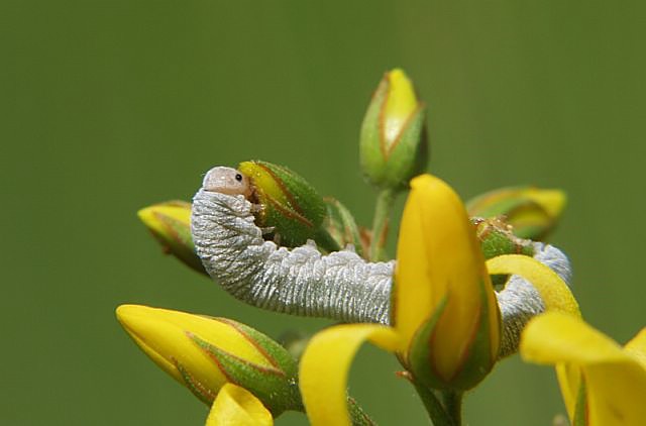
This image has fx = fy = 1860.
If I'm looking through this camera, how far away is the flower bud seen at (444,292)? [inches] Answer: 3.2
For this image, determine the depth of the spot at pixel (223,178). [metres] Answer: 0.091
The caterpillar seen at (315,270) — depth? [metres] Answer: 0.091
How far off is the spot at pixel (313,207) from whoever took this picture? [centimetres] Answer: 9.7
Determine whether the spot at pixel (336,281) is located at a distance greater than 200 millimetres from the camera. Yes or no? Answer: No
